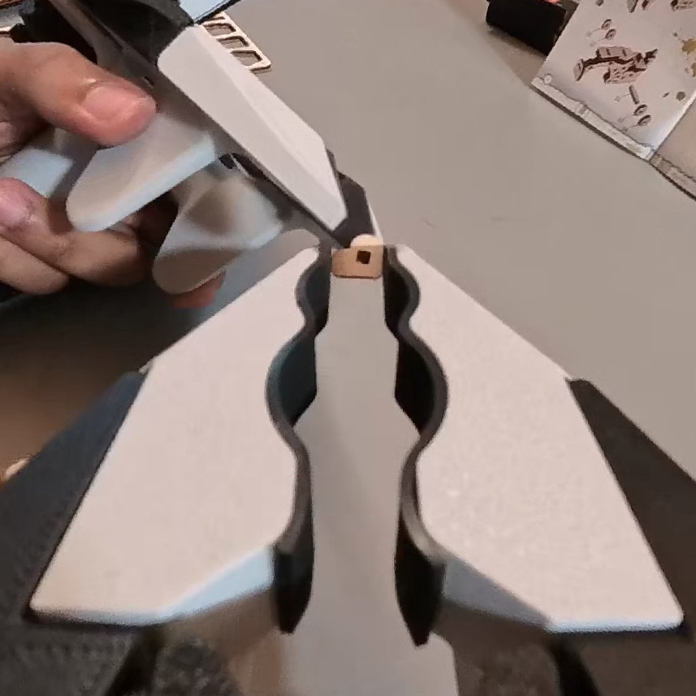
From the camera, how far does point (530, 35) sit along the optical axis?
405 mm

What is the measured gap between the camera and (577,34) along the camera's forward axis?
0.349m

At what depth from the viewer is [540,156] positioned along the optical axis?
1.079ft

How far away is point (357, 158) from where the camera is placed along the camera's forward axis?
0.315 meters

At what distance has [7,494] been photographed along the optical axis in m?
0.078

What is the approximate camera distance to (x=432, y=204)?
0.976 feet
